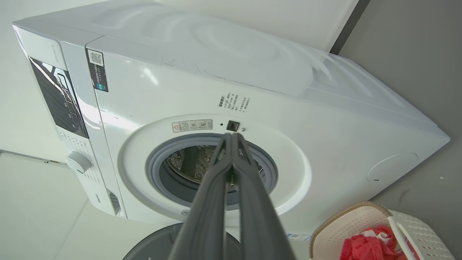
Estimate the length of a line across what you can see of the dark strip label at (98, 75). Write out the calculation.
Real size ~ 6.4 cm
Edges: (93, 50), (101, 90)
Size in pixels = sqrt((101 - 93)**2 + (90 - 50)**2) = 41 px
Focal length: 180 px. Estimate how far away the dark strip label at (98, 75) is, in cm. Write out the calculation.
Depth = focal length * real size / size in pixels = 180 * 6.4 / 41 = 28.1 cm
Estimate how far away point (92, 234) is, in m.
1.056
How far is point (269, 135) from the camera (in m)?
0.369
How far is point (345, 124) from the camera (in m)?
0.324
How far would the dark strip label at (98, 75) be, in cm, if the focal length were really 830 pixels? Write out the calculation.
Depth = focal length * real size / size in pixels = 830 * 6.4 / 41 = 129.6 cm
